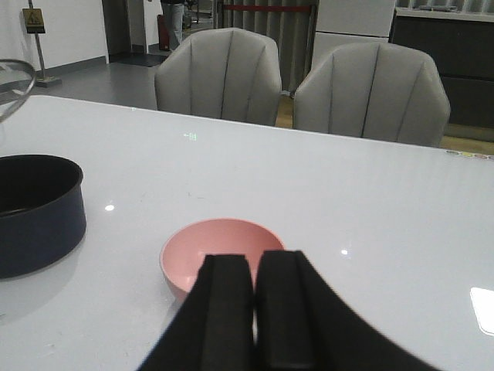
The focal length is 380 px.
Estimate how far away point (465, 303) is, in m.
0.434
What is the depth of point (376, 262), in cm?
49.2
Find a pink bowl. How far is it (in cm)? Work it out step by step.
Position in the image: (211, 236)
Endpoints: (161, 268), (279, 238)
Size in pixels = sqrt((279 - 161)^2 + (268 - 238)^2) = 122 px
Real size: about 13.2 cm
Distance from the camera = focal length * real size / size in pixels = 380 * 13.2 / 122 = 41.1 cm
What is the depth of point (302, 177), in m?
0.696
